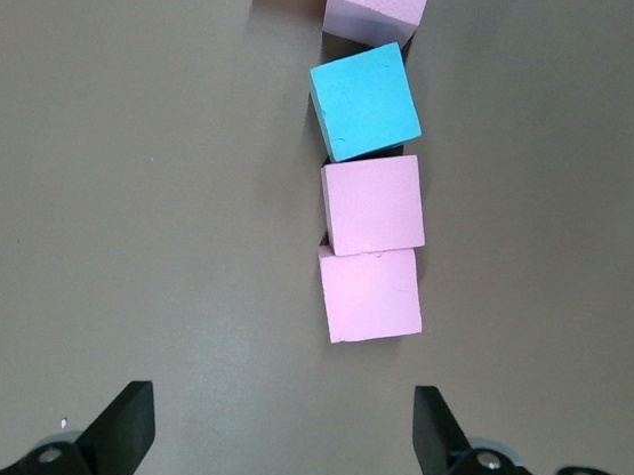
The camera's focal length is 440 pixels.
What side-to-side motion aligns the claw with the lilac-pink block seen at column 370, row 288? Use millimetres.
right: 50 millimetres

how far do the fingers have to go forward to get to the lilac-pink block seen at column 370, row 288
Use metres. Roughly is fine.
0.14 metres

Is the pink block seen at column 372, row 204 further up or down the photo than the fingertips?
up

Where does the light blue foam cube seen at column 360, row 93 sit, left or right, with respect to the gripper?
right

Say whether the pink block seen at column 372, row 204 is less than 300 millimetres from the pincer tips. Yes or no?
yes

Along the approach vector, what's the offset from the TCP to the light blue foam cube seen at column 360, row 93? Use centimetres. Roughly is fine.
13 centimetres

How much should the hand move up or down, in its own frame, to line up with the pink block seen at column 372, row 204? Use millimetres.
up: 75 millimetres

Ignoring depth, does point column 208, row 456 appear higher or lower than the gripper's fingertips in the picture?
lower

